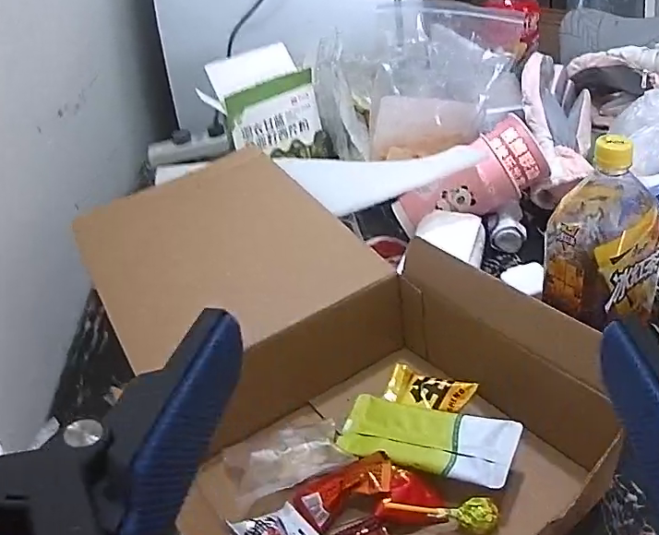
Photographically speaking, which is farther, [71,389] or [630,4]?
[630,4]

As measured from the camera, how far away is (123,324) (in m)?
0.443

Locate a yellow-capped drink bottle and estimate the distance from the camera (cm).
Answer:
(604,244), 38.3 cm

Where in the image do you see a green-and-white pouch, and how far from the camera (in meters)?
(428, 438), 0.389 meters

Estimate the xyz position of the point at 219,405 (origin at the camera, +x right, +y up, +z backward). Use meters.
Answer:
(-0.022, -0.028, -0.109)

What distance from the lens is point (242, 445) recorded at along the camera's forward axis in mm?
454

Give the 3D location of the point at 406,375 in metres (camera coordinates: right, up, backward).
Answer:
(0.061, -0.089, -0.456)

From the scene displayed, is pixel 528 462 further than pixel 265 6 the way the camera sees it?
No

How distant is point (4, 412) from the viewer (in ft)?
1.475

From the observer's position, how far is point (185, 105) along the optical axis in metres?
1.043

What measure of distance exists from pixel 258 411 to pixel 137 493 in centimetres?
39.0

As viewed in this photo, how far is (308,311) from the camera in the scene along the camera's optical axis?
45.1 cm

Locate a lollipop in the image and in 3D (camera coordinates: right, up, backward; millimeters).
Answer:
(479,517), at (93, -171, -345)

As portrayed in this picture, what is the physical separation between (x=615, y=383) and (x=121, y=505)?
9.2 cm

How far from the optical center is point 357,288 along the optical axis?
1.529ft

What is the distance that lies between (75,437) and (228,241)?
43.9 centimetres

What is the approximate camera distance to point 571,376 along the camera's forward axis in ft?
1.148

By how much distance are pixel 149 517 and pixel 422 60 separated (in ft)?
2.124

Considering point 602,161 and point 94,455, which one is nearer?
point 94,455

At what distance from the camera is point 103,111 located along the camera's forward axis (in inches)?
33.24

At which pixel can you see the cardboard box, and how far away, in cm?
(511, 346), 39.2 cm
